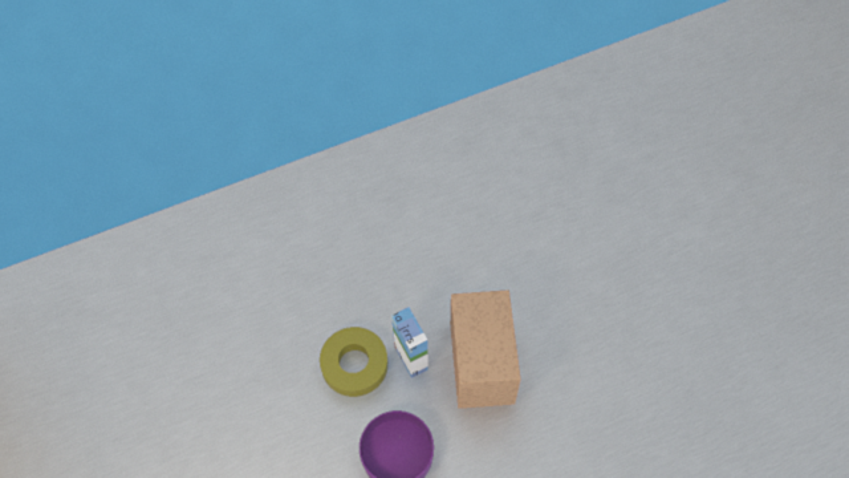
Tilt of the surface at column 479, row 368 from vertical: 90 deg
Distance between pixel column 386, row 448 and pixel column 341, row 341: 120 mm
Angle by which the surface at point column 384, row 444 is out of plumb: 90 deg
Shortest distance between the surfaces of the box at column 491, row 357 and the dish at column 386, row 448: 40 mm
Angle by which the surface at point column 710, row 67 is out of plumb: 90 deg
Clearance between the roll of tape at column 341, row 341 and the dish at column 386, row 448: 34 mm
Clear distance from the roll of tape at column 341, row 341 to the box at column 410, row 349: 11 mm
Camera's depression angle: 62 deg
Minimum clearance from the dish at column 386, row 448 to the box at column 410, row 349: 44 mm
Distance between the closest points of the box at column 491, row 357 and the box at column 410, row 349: 28 mm
